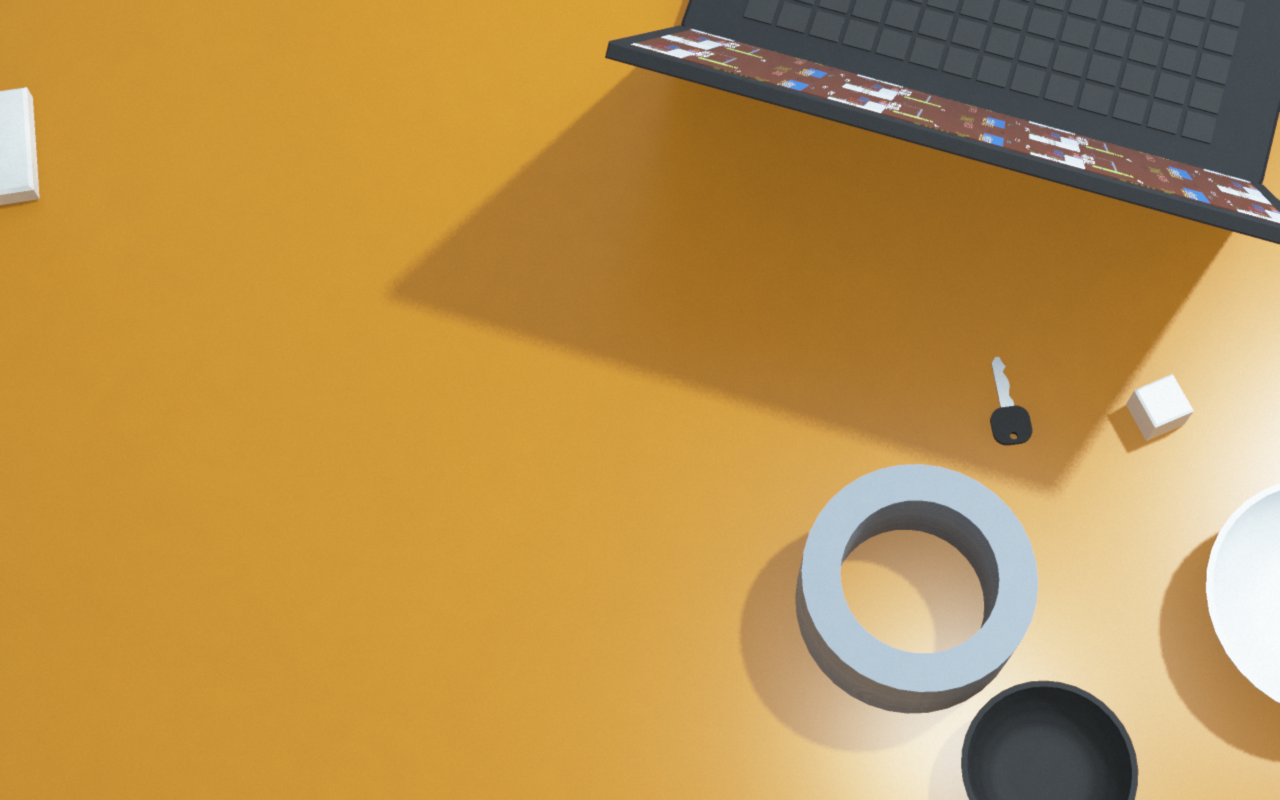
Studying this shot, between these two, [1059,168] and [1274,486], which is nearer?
[1059,168]

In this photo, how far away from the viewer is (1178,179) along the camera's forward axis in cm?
97.3

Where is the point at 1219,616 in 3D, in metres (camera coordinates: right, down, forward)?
(0.283, 0.106, 0.983)

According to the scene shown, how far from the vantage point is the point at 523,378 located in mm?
1053

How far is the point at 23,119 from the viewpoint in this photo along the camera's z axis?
1093 mm

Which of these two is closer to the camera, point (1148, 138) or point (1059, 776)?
point (1059, 776)

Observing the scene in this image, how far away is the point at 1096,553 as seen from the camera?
1.016 metres

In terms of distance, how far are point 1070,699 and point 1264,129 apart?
340 millimetres

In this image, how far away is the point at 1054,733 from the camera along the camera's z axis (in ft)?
3.213

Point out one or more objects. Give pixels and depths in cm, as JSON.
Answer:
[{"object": "key", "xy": [1008, 412], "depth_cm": 104.1}]

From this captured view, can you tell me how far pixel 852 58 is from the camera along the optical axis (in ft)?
3.629

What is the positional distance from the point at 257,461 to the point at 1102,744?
447mm

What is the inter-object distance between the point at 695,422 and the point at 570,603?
0.116 metres

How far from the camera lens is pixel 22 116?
3.589 feet

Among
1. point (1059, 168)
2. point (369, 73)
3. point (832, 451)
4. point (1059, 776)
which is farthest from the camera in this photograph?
point (369, 73)

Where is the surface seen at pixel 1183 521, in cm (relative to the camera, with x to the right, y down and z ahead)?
(27.6, 6.2, 102.2)

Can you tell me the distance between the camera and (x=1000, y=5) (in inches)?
43.95

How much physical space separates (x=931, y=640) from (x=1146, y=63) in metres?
0.347
